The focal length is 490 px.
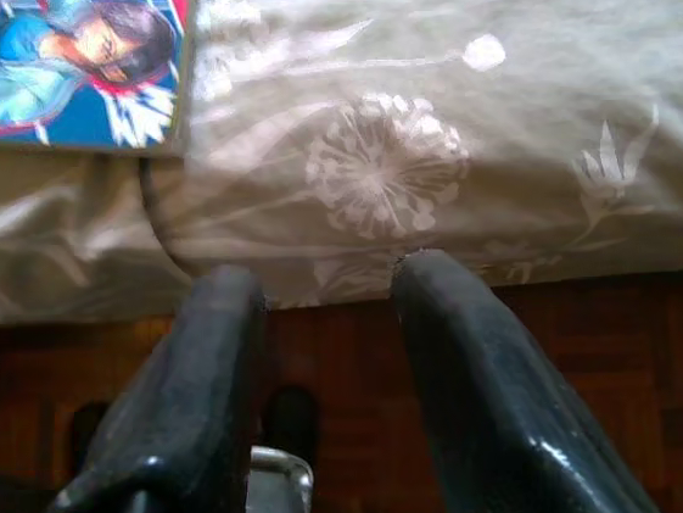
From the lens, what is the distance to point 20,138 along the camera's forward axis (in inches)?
9.59

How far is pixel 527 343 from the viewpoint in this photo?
0.067 meters

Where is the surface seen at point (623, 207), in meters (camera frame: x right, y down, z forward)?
(0.172, -0.030, 0.300)

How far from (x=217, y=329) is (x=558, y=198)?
11.18 inches

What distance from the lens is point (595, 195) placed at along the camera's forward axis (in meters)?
0.301

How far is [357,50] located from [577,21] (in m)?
0.117

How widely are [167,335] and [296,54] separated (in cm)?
21.9

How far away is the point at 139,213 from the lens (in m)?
0.290

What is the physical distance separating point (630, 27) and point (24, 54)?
0.313 m

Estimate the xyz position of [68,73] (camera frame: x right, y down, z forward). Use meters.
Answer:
(-0.138, -0.092, 0.238)

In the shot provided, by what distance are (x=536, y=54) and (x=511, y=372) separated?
24.3cm

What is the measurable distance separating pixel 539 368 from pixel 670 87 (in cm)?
27.0

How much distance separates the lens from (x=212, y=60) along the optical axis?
0.252m

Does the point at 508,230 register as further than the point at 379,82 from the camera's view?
Yes

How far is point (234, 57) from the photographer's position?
0.253m

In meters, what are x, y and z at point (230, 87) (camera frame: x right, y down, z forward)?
(-0.059, -0.090, 0.254)

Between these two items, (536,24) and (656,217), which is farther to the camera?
(656,217)

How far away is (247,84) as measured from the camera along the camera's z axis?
0.255 m

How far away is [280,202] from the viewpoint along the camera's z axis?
0.957ft

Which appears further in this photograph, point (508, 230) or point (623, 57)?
point (508, 230)

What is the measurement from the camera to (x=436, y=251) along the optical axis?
0.095m
